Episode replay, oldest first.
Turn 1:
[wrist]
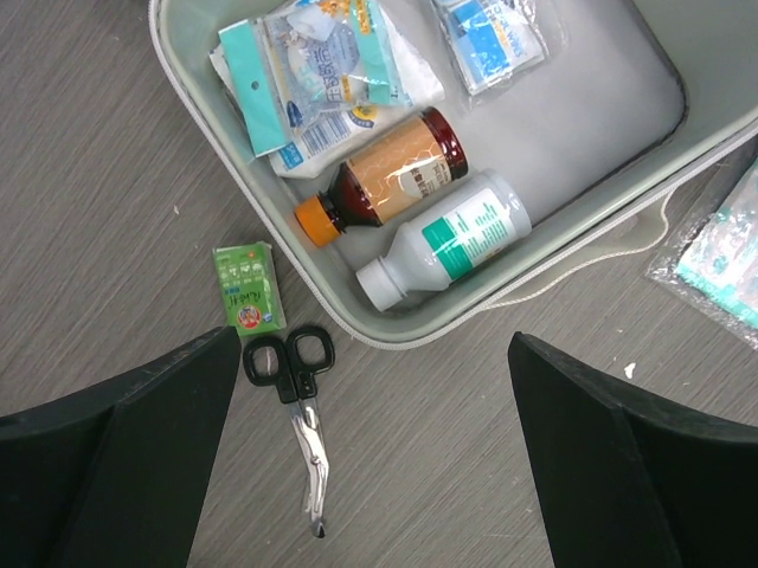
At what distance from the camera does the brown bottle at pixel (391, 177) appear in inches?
10.0 inches
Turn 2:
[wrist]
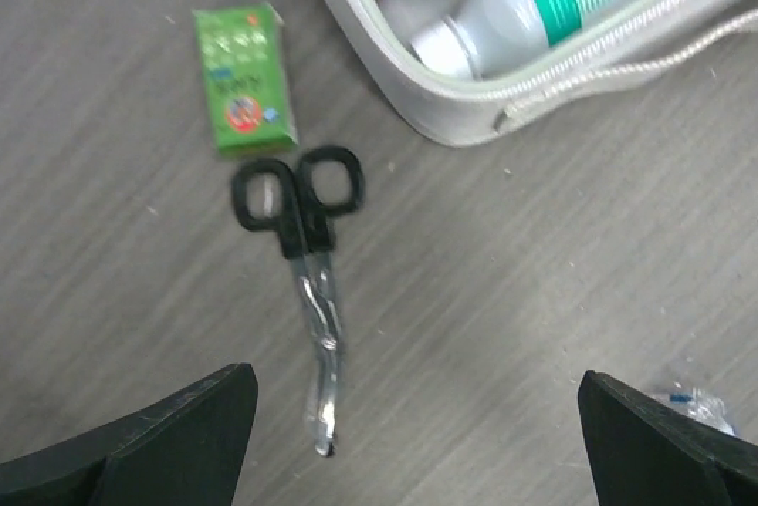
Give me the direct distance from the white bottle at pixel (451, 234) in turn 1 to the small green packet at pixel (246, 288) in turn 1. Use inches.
5.2 inches
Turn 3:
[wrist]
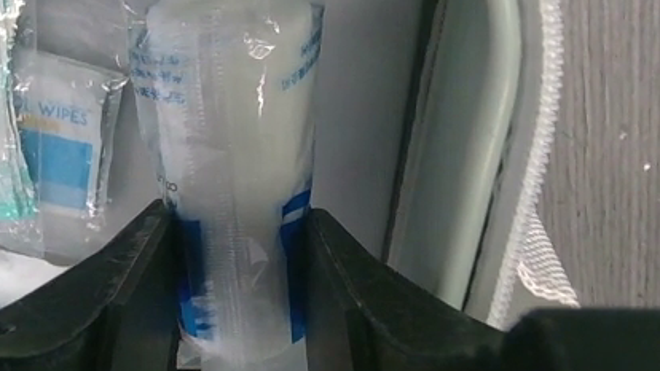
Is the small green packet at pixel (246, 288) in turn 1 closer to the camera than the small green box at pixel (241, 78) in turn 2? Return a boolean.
False
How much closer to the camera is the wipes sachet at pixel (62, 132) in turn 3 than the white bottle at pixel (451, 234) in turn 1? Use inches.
2.7 inches
